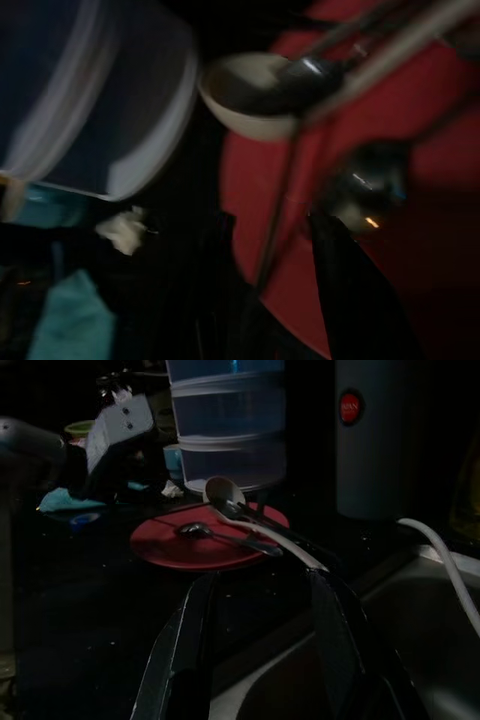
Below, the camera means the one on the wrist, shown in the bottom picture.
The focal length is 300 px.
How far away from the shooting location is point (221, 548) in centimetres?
40.3

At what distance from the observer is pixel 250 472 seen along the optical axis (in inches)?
23.14

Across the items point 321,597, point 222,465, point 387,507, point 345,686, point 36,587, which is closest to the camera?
point 345,686

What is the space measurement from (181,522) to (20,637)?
26.0 cm

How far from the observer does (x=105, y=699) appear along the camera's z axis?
208mm

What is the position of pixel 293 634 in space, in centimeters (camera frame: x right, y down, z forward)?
(5.3, 10.0, 30.2)

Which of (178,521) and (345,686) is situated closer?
(345,686)

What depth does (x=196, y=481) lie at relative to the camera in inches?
24.30

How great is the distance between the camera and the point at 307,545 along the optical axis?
38.2cm

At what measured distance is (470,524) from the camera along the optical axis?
38.7 cm

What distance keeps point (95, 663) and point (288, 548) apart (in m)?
0.215

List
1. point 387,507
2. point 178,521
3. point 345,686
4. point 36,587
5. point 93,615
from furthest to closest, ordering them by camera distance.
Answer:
1. point 178,521
2. point 387,507
3. point 36,587
4. point 93,615
5. point 345,686

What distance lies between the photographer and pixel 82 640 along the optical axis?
26.3 cm

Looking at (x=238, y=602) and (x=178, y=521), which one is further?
(x=178, y=521)

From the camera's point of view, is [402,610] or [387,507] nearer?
[402,610]

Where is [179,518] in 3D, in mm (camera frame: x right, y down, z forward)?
(-98, -26, 489)

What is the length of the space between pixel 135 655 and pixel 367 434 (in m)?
0.373

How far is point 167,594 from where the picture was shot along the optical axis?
0.318 metres

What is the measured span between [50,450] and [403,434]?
0.412 m

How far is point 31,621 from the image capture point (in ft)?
0.946

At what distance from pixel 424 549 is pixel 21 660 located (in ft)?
1.512

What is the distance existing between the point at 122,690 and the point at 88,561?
8.54 inches

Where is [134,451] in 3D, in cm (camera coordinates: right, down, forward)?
(-11.3, -8.8, 32.5)
